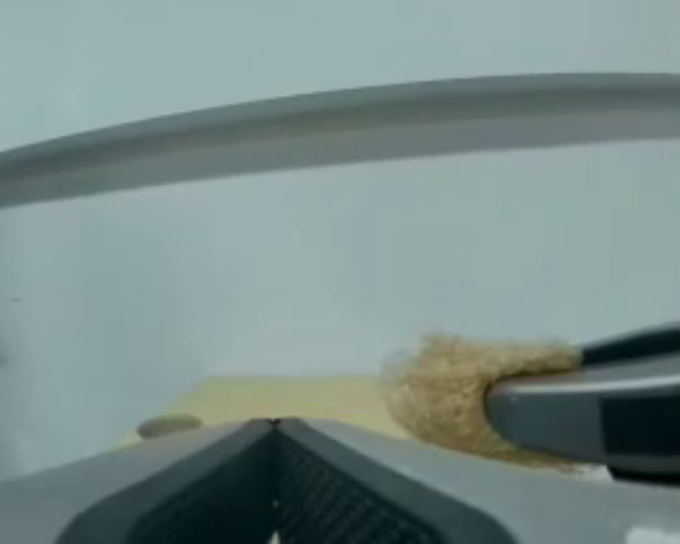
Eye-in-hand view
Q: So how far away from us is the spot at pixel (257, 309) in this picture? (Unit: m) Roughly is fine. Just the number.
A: 1.06
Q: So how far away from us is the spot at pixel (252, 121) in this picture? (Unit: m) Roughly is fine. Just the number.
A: 1.02
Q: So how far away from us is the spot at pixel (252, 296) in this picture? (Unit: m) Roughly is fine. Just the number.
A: 1.06
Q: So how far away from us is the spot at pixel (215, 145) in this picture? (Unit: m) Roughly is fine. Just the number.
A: 1.03
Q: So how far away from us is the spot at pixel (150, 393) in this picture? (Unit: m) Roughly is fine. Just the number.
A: 1.08
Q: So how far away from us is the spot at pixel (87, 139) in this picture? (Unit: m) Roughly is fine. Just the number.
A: 0.96
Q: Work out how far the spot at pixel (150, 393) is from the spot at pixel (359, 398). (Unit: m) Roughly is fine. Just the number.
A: 0.63
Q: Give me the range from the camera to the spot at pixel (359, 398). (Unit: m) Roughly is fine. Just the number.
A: 0.89
